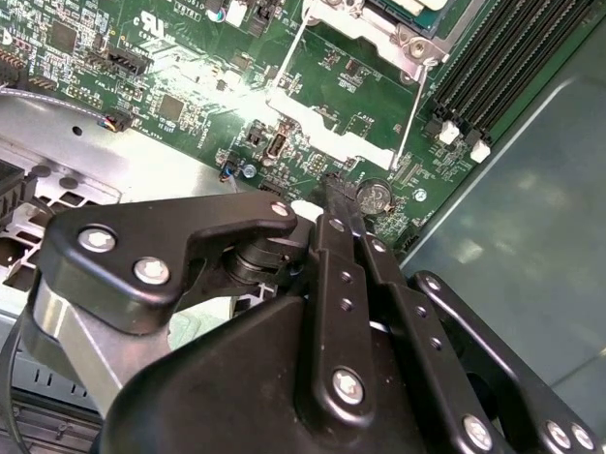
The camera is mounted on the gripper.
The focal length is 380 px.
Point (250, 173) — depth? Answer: 22.0 centimeters
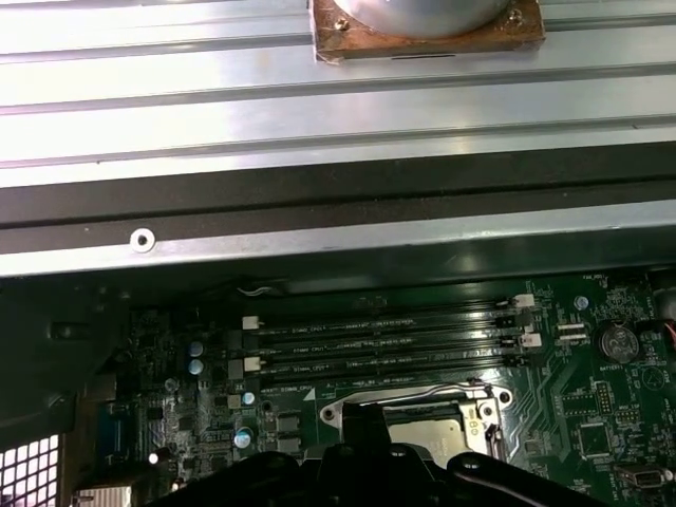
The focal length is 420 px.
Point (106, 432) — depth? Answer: 20.6 centimeters
